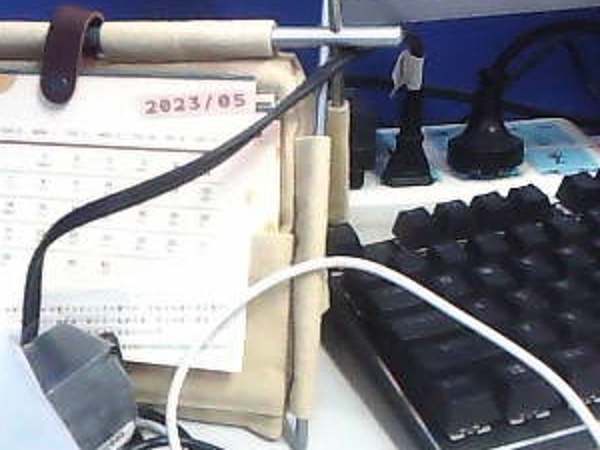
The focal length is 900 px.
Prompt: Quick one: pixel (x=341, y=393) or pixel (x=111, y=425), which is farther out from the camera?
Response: pixel (x=341, y=393)

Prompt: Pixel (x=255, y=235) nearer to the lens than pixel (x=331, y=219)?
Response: Yes

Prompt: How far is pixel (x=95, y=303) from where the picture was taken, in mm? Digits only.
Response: 352

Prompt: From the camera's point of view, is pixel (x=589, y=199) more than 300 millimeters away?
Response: Yes

